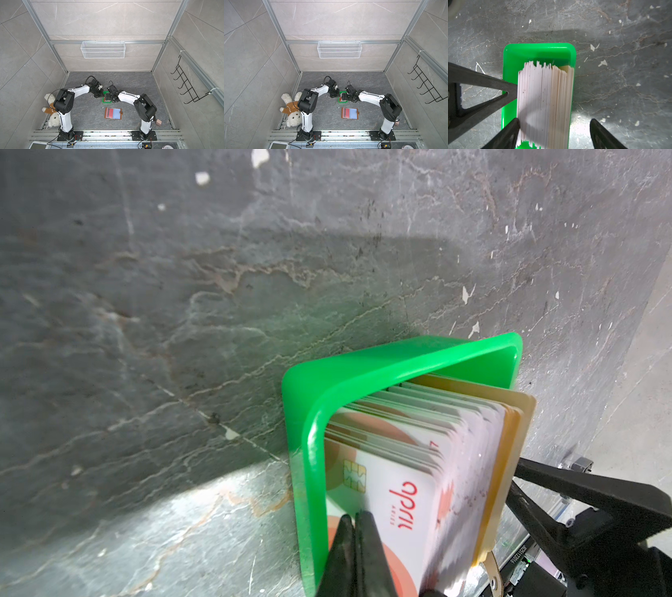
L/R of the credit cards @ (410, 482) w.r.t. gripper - right
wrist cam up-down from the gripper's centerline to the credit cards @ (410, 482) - up: 23 mm
